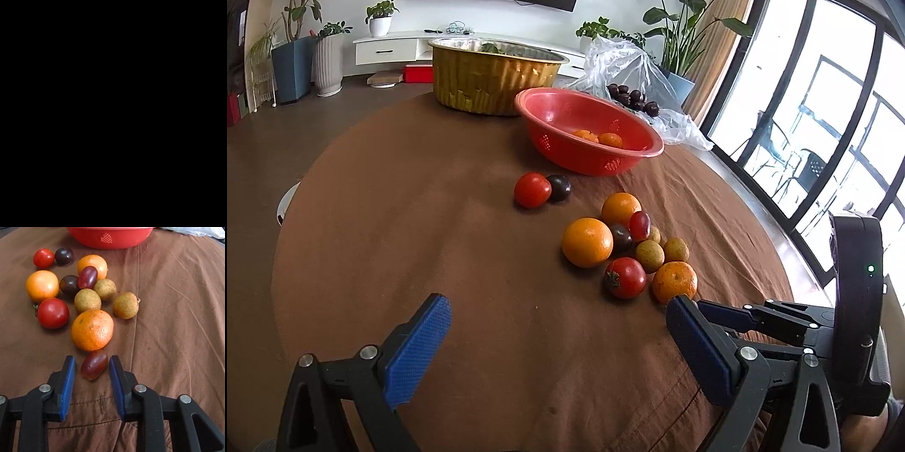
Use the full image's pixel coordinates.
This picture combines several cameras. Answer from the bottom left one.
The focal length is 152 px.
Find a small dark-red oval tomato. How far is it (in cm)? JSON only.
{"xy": [94, 364], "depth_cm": 11.7}
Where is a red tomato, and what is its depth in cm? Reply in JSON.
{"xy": [53, 313], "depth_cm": 13.8}
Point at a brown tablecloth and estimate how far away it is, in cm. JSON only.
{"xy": [190, 311], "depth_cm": 15.5}
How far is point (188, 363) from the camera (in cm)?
12.1
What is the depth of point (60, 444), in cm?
9.1
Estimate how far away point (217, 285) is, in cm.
17.9
